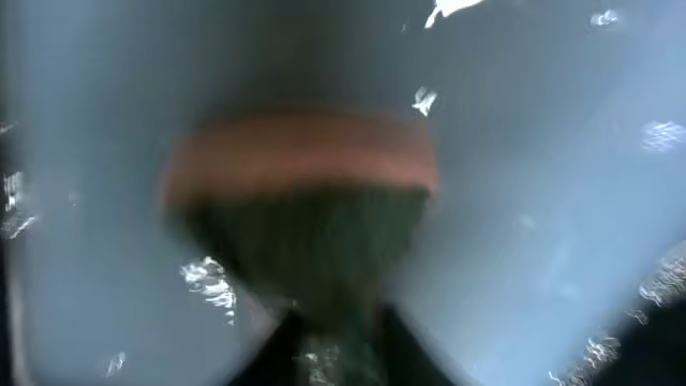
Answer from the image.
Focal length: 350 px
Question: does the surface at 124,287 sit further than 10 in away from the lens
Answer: no

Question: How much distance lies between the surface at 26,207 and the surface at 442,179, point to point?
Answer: 4.2 in

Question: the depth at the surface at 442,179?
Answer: 3.3 in

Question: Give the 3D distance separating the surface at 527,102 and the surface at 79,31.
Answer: 3.8 in

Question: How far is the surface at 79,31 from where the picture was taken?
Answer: 2.8 in

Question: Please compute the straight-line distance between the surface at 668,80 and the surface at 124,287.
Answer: 5.7 in

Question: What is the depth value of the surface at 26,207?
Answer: 3.5 in

